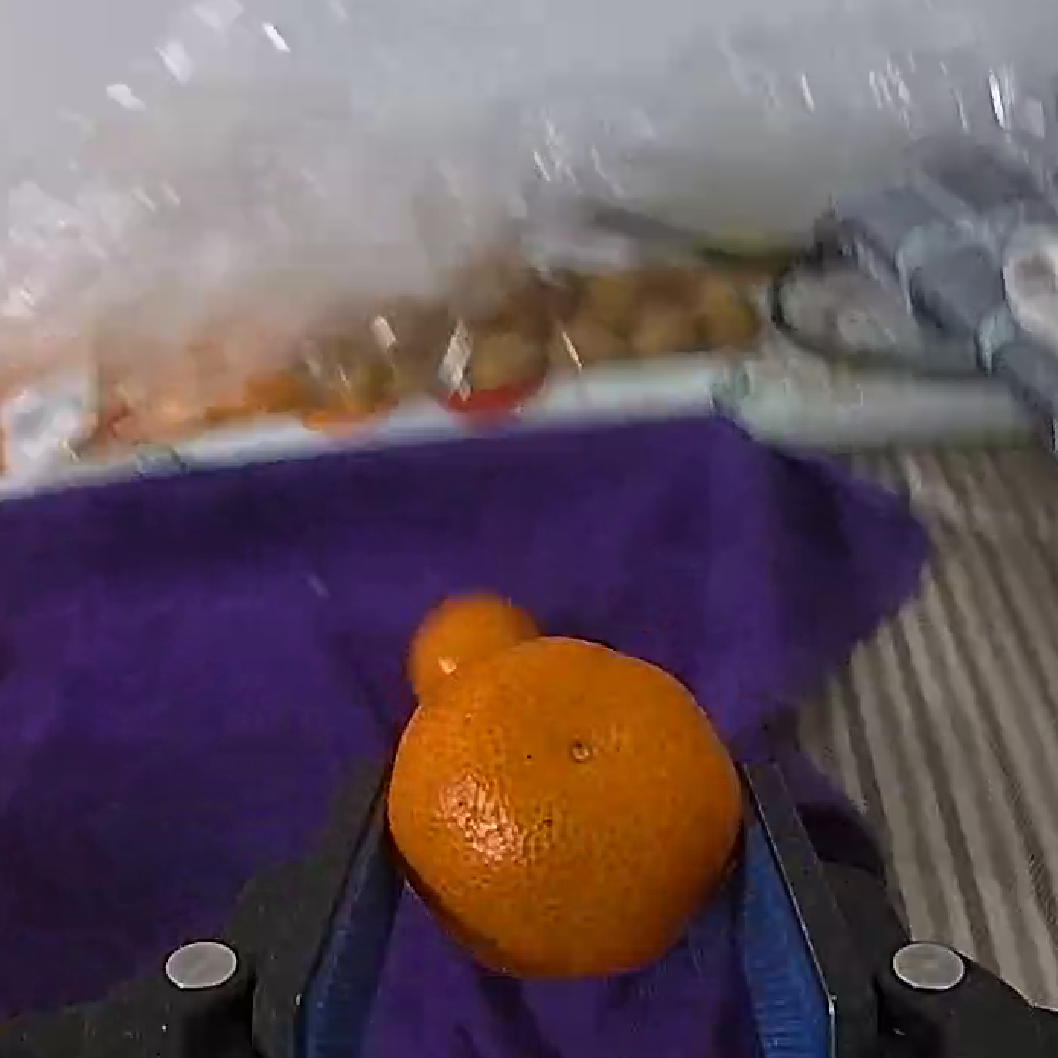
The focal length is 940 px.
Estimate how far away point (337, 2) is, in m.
0.293
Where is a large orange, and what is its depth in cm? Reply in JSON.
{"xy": [566, 807], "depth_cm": 9.7}
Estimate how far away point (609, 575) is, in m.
0.234
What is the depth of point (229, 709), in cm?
23.5
